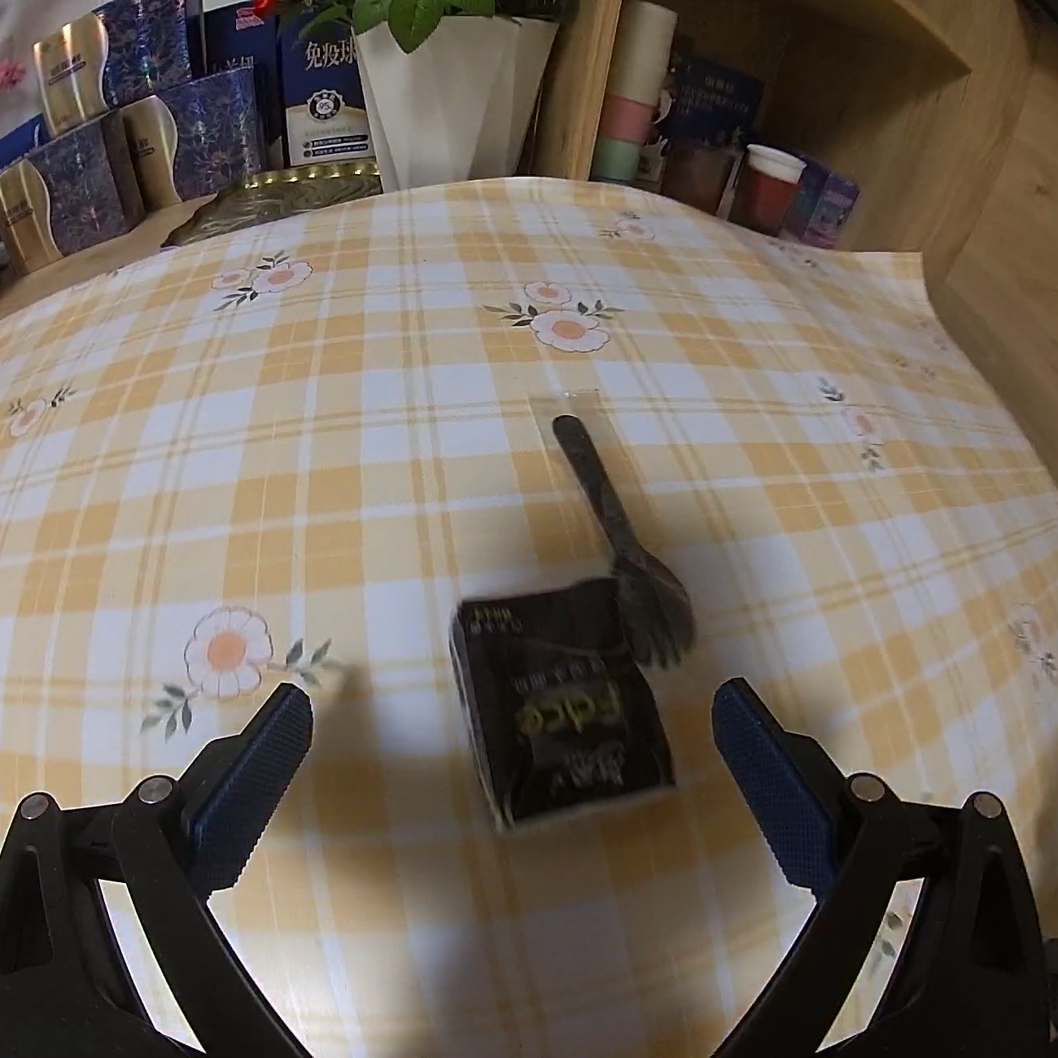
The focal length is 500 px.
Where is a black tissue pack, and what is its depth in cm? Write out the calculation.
Location: (563, 721)
Opposite edges: (468, 719), (642, 674)
Apparent span = √((642 − 468)² + (719 − 674)²) = 180 px
Physical span ≈ 4.6 cm
Depth = focal length × physical span ÷ apparent span = 500 × 4.6 ÷ 180 = 12.8 cm
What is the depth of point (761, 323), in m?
0.272
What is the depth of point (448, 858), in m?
0.112
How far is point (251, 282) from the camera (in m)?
0.245
